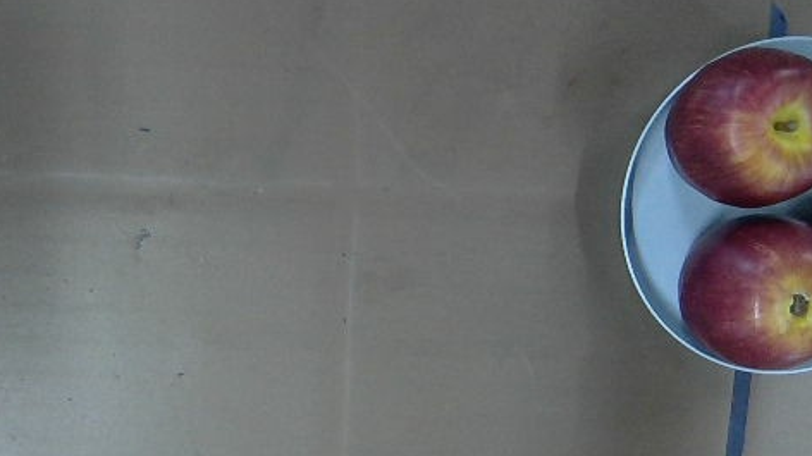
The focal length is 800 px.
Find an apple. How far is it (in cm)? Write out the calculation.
Location: (754, 128)
Edge pixels: (755, 47), (755, 207)
Span in the image = 207 - 47 = 160 px
Actual span ≈ 7.9 cm
Depth = focal length × actual span / span in the image = 800 × 7.9 / 160 = 39.5 cm
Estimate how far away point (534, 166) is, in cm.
45.1
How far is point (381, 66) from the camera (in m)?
0.445
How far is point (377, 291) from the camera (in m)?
0.460
